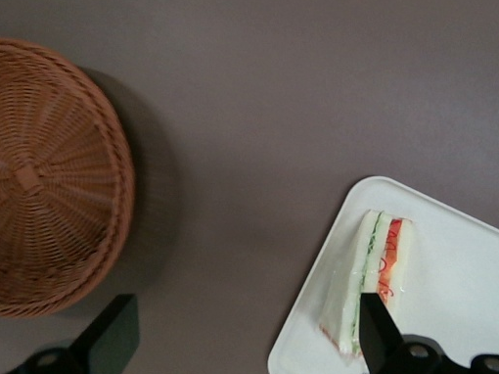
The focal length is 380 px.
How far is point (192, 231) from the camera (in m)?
0.430
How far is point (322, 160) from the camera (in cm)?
40.6
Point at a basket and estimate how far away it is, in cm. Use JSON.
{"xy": [58, 167], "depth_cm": 42.5}
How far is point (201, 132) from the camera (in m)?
0.419
